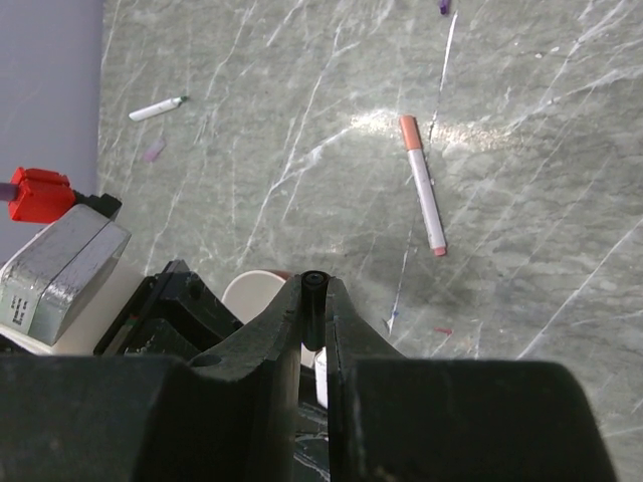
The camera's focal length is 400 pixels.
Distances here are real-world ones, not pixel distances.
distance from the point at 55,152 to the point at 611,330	70.0 cm
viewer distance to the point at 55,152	57.5 cm
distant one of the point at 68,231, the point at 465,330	The point at 465,330
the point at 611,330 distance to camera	28.4 cm
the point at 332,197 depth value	39.3 cm
